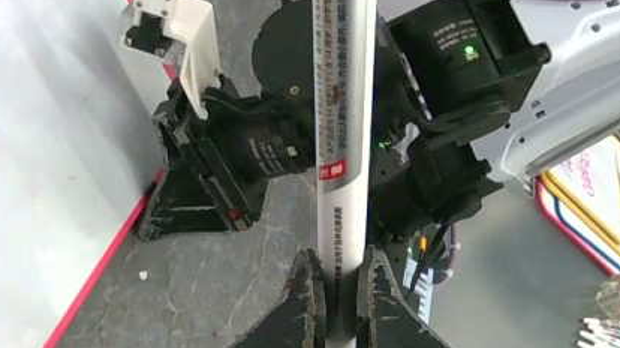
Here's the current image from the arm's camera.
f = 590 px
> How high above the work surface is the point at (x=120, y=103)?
7.1 centimetres
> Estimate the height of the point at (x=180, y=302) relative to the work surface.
0.0 centimetres
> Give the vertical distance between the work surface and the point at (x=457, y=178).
13.0 centimetres
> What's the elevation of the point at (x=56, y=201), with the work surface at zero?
7.2 centimetres
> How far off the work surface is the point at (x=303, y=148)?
15.7 centimetres
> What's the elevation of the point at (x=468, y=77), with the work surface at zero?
25.8 centimetres
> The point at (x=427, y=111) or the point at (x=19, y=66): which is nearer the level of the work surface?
The point at (x=19, y=66)
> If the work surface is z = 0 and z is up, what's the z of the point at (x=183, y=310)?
0.0 centimetres
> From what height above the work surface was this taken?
39.8 centimetres
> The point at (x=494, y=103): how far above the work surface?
25.9 centimetres
